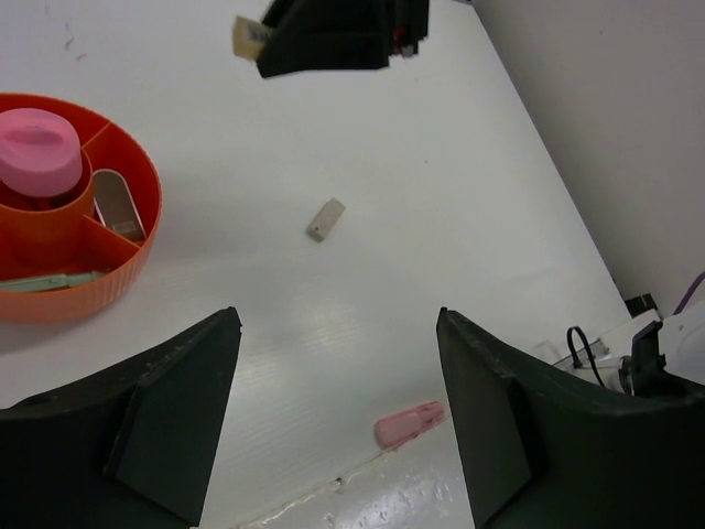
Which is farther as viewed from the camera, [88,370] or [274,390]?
[274,390]

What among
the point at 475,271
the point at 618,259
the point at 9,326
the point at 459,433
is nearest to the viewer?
the point at 459,433

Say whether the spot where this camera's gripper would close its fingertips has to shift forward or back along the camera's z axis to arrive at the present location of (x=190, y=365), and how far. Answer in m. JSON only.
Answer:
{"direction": "back", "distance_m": 0.044}

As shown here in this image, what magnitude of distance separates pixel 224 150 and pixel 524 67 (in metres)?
0.75

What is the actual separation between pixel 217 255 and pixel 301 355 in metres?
0.12

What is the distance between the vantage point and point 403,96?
25.03 inches

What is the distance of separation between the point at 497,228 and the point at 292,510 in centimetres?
45.1

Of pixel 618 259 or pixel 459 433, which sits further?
pixel 618 259

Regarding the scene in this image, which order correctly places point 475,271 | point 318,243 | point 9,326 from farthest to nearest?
point 475,271 > point 318,243 > point 9,326

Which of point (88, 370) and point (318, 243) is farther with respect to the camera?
point (318, 243)

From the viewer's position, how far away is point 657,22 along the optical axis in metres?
0.72

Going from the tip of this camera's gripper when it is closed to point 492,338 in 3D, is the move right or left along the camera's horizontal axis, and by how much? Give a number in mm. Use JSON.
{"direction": "right", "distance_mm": 42}

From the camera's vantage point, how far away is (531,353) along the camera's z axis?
565mm

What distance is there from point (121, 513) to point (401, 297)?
43.0 centimetres

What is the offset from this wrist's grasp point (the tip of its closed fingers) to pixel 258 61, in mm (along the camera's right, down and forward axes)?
(-52, -141, 109)

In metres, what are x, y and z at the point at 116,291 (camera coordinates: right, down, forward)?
(-0.180, 0.019, 0.321)

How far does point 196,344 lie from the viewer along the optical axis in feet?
0.36

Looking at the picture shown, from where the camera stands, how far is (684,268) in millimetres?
753

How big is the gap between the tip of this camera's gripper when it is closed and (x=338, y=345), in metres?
0.29

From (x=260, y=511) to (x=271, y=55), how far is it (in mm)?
339

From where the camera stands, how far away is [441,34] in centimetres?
75.3

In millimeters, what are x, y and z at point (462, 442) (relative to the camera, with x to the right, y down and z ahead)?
(29, 49, 120)

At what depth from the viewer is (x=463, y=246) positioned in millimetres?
576

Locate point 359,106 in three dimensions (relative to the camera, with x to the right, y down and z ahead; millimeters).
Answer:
(4, -215, 582)

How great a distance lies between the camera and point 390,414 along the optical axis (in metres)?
0.44

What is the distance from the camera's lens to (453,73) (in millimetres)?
724

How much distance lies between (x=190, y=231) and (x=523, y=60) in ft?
2.76
